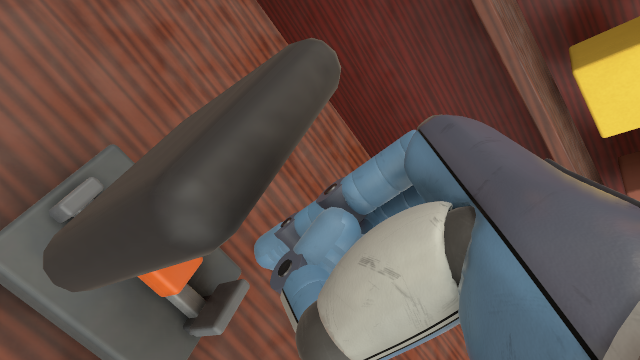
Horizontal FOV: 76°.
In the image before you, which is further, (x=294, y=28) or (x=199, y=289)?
(x=294, y=28)

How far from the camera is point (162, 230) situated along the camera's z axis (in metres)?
0.129

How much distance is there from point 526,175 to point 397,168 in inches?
1.92

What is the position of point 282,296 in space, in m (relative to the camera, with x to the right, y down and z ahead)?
(-0.011, 0.033, 0.116)

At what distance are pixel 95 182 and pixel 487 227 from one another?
285 millimetres

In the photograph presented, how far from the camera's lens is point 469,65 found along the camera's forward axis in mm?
1303

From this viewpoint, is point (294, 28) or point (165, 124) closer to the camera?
point (165, 124)

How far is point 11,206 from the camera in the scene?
30.4cm

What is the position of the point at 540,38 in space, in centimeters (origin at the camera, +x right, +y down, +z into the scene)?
(63.2, -40.6, 118.1)

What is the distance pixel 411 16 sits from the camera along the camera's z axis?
4.174 feet

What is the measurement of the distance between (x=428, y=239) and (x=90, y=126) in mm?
367

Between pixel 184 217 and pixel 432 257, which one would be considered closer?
pixel 432 257

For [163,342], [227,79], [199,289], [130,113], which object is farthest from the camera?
[227,79]

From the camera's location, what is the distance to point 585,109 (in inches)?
49.58

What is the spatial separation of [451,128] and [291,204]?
1.391 ft

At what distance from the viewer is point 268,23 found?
1.944ft

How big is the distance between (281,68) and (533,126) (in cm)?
137.7

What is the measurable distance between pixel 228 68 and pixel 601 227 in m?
0.495

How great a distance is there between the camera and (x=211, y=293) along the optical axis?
1.160 ft

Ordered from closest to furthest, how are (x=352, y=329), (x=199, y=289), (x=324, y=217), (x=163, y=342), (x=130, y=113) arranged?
(x=352, y=329)
(x=324, y=217)
(x=163, y=342)
(x=199, y=289)
(x=130, y=113)

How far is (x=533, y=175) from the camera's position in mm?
77

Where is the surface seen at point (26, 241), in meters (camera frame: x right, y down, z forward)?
(-0.190, 0.040, 0.267)

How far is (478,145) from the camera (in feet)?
0.305
